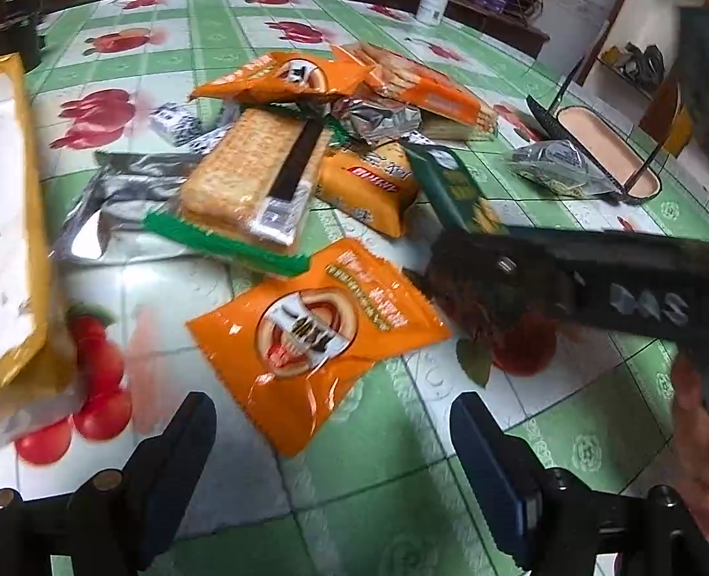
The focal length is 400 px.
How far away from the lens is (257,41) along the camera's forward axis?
0.361m

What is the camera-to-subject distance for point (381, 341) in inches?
6.26

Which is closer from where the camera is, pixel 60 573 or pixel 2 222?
pixel 60 573

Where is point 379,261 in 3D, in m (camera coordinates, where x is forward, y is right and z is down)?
(0.179, 0.011, -0.012)

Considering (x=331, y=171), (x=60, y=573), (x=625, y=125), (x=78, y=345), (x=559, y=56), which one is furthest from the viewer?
(x=559, y=56)

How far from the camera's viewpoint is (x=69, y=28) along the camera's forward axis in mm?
335

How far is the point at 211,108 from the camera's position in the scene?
0.258 m

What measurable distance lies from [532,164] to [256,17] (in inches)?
15.35

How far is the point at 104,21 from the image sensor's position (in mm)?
358

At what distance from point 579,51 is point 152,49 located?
5.575 feet

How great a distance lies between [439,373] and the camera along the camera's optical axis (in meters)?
0.172

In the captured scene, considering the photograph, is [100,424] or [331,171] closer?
[100,424]

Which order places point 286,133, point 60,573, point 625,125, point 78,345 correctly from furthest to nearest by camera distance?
point 625,125 → point 286,133 → point 78,345 → point 60,573

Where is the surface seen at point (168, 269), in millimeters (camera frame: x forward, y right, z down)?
(169, -85, -8)

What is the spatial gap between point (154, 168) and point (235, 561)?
0.176 meters

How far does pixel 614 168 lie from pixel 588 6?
1.469 metres

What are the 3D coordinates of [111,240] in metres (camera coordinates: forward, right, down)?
(0.167, -0.117, -0.023)

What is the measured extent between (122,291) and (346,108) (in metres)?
0.149

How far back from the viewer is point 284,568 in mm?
109

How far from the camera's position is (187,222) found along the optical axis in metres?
0.137

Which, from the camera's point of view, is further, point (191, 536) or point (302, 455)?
point (302, 455)

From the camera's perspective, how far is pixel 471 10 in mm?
1222

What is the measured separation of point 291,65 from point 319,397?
17.0 centimetres
